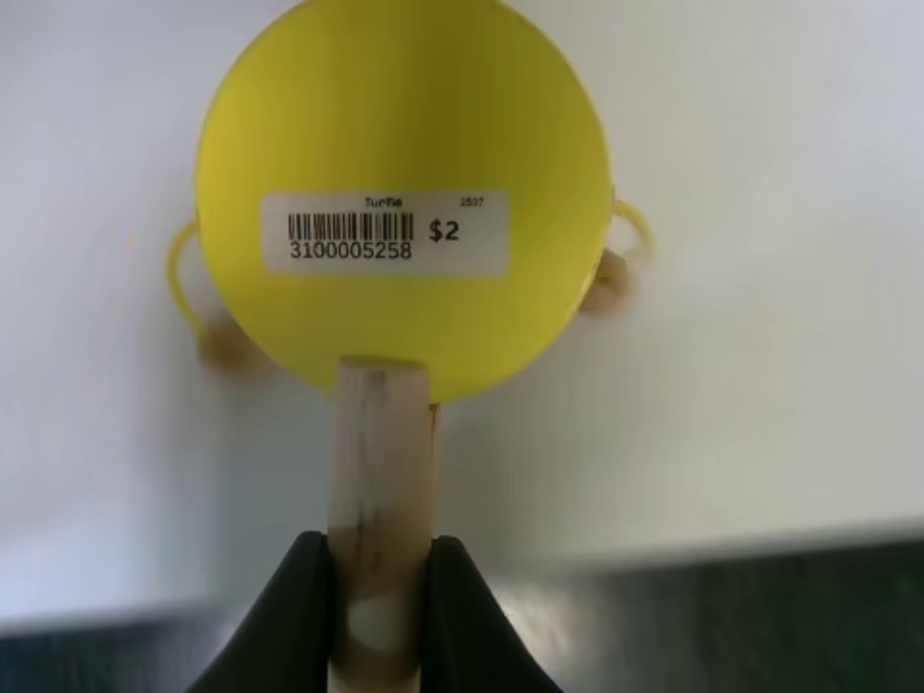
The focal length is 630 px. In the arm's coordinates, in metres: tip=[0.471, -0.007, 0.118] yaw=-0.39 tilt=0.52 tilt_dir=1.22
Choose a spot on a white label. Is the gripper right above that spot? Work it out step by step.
White label: at (385, 230)
Going straight down, the gripper lands at: (379, 546)
Offset right in the picture ≈ -0.001 m
Offset up in the picture ≈ 0.046 m
Picture right, in the arm's axes = (cos(yaw), sin(yaw)) = (cos(-0.39), sin(-0.39)) = (0.925, -0.380)
Picture up, in the arm's axes = (-sin(yaw), cos(yaw)) = (0.380, 0.925)
Move = offset right × picture right + offset up × picture up = -0.001 × (0.925, -0.380) + 0.046 × (0.380, 0.925) = (0.017, 0.043) m
Target = tip + move = (0.471, -0.007) + (0.017, 0.043) = (0.488, 0.036) m
Length of the move = √(0.017² + 0.043²) = 0.046 m
Lined up (within 0.02 m)? 0.046 ≥ 0.02, so no
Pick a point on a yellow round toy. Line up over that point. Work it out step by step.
Yellow round toy: at (401, 193)
Going straight down, the gripper lands at: (379, 546)
Offset right in the picture ≈ 0.002 m
Offset up in the picture ≈ 0.051 m
Picture right, in the arm's axes = (cos(yaw), sin(yaw)) = (cos(-0.39), sin(-0.39)) = (0.925, -0.380)
Picture up, in the arm's axes = (-sin(yaw), cos(yaw)) = (0.380, 0.925)
Move = offset right × picture right + offset up × picture up = 0.002 × (0.925, -0.380) + 0.051 × (0.380, 0.925) = (0.021, 0.046) m
Target = tip + move = (0.471, -0.007) + (0.021, 0.046) = (0.492, 0.039) m
Length of the move = √(0.021² + 0.046²) = 0.051 m
Lined up already (within 0.02 m)? 0.051 ≥ 0.02, so no
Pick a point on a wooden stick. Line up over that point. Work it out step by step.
Wooden stick: at (385, 480)
Going straight down, the gripper lands at: (379, 546)
Offset right in the picture ≈ 0.000 m
Offset up in the picture ≈ 0.013 m
Picture right, in the arm's axes = (cos(yaw), sin(yaw)) = (cos(-0.39), sin(-0.39)) = (0.925, -0.380)
Picture up, in the arm's axes = (-sin(yaw), cos(yaw)) = (0.380, 0.925)
Move = offset right × picture right + offset up × picture up = 0.000 × (0.925, -0.380) + 0.013 × (0.380, 0.925) = (0.005, 0.012) m
Target = tip + move = (0.471, -0.007) + (0.005, 0.012) = (0.476, 0.005) m
Length of the move = √(0.005² + 0.012²) = 0.013 m
Lined up already (within 0.02 m)? 0.013 < 0.02, so yes
